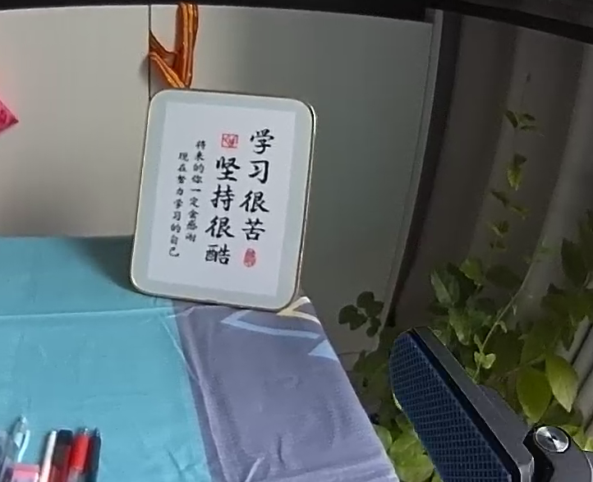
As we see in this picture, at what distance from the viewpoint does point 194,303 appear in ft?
1.858

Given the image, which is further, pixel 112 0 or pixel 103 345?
pixel 112 0

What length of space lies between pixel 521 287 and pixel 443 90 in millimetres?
437

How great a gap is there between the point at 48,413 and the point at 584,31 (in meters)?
0.748

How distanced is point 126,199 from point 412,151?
56.2 centimetres

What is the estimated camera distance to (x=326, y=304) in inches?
43.96

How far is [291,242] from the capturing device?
0.565 m

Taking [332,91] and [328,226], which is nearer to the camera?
[332,91]

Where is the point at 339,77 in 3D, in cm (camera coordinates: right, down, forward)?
(8.4, -28.5, 86.7)

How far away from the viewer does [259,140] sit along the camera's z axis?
0.558 meters

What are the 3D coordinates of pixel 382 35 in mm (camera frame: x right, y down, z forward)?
(167, -359, 851)

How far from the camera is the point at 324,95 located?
875 mm

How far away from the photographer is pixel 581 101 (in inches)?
24.99

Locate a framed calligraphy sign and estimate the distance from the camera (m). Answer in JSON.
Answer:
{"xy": [224, 200], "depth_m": 0.560}

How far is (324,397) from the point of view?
1.523ft

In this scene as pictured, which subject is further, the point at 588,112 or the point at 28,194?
the point at 28,194

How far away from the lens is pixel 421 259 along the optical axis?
3.694 ft

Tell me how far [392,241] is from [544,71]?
49.8 cm
